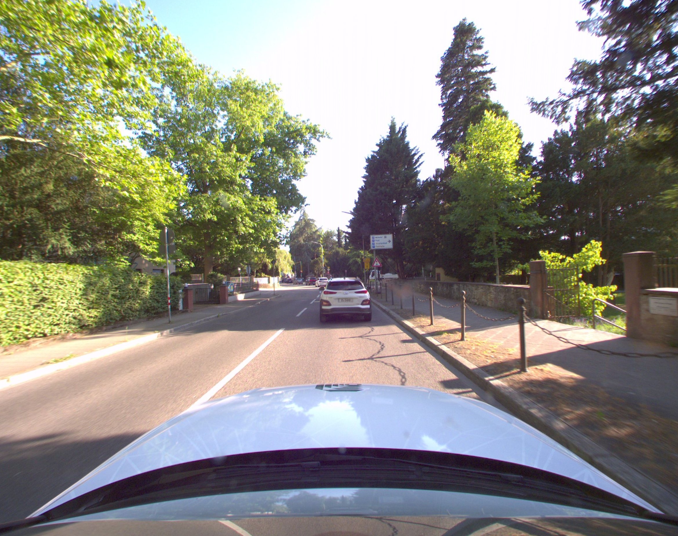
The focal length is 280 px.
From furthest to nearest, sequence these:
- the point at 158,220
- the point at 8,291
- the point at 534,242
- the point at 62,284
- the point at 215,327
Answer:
the point at 534,242, the point at 158,220, the point at 215,327, the point at 62,284, the point at 8,291

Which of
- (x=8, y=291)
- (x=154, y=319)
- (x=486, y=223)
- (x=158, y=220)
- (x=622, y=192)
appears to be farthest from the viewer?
(x=622, y=192)

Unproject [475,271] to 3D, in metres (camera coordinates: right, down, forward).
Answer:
(9.24, 0.22, 19.33)

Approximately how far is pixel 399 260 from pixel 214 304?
19416 millimetres

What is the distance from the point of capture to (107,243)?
11593 millimetres

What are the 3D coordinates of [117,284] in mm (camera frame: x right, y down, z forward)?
(-7505, 561, 9436)

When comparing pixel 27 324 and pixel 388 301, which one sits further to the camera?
pixel 388 301

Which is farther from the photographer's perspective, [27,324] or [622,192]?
[622,192]

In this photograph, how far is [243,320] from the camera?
11034 mm

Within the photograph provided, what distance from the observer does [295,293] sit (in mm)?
29348

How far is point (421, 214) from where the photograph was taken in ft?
81.5

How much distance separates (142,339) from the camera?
7.80 m

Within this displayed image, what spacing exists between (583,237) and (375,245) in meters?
15.3

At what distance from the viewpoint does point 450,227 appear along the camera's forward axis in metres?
20.1

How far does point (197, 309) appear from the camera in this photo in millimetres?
15761

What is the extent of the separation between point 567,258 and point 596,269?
536 inches

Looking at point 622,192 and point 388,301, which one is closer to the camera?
point 388,301

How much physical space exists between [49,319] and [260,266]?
111 ft

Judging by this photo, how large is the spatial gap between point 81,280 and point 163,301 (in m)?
4.02

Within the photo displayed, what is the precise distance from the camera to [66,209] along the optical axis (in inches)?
394

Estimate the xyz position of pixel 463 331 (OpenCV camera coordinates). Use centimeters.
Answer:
(303, 154, 691)

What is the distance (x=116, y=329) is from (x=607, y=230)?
27.2 meters

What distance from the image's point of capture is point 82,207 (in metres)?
12.1
